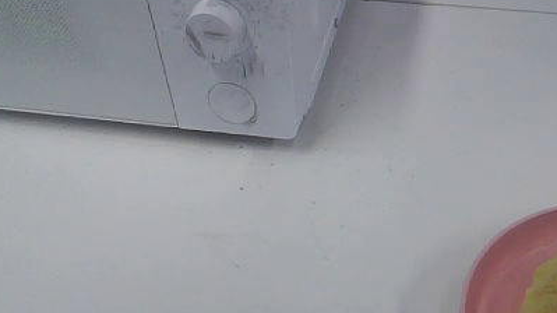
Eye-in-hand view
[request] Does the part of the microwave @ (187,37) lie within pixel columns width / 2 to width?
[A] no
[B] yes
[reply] A
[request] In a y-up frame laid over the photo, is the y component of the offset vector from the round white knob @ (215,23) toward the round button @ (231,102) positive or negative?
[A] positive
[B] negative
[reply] B
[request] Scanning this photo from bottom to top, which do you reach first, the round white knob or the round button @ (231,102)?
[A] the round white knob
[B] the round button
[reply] B
